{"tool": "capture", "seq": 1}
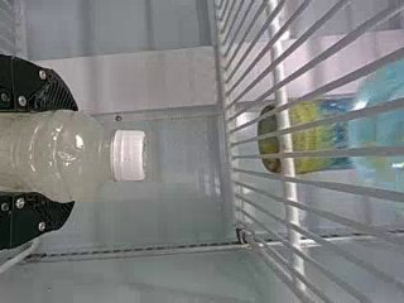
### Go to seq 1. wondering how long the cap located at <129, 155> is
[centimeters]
2.8 cm

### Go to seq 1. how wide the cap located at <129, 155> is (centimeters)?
1.9 cm

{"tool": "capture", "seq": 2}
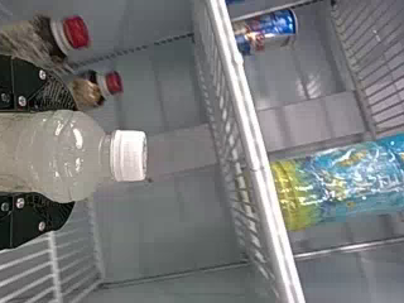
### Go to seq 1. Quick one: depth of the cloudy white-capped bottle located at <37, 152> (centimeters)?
13.9 cm

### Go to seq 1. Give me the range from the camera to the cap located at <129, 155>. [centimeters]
15.2 cm

